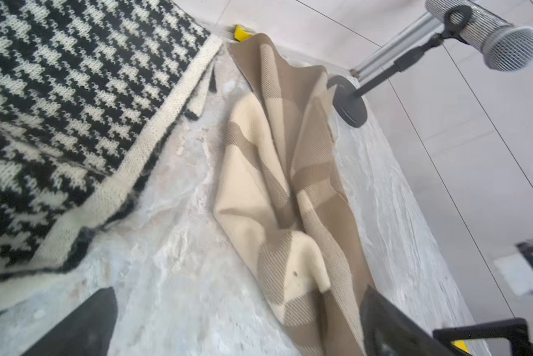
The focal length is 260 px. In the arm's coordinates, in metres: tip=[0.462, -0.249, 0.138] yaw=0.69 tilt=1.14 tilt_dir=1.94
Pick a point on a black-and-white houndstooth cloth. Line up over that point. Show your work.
Black-and-white houndstooth cloth: at (45, 62)
Spot straight below the gripper: (139, 308)
Offset right in the image ~ -0.110 m
Offset up in the image ~ 0.156 m
Image right, in the arm's axes = (cos(yaw), sin(yaw)) = (cos(0.69), sin(0.69)) = (0.771, 0.637)
Image up, in the arm's axes = (-sin(yaw), cos(yaw)) = (-0.637, 0.771)
Move = offset right * image right + offset up * image up = -0.110 * (0.771, 0.637) + 0.156 * (-0.637, 0.771) = (-0.184, 0.050) m
New position = tip + move = (0.462, -0.249) + (-0.184, 0.050) = (0.278, -0.199) m
Distance to move = sqrt((-0.184)**2 + 0.050**2) = 0.191 m
Lined up before the move (within 0.02 m)? 0.191 >= 0.02, so no
